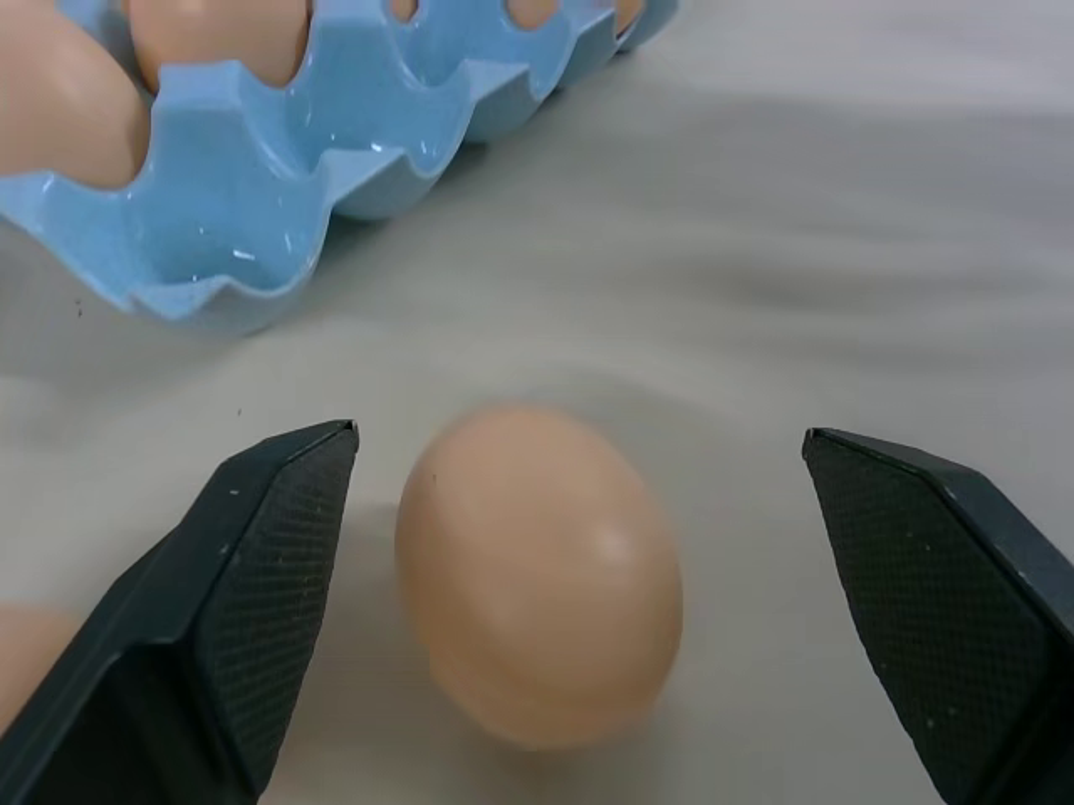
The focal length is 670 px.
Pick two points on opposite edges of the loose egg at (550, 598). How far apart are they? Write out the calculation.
Real size ≈ 5.1 cm
Endpoints: (469, 414), (611, 734)
Size in pixels = sqrt((611 - 469)^2 + (734 - 414)^2) = 350 px
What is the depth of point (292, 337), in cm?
15.7
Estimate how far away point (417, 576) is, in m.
0.092
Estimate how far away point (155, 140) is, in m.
0.142
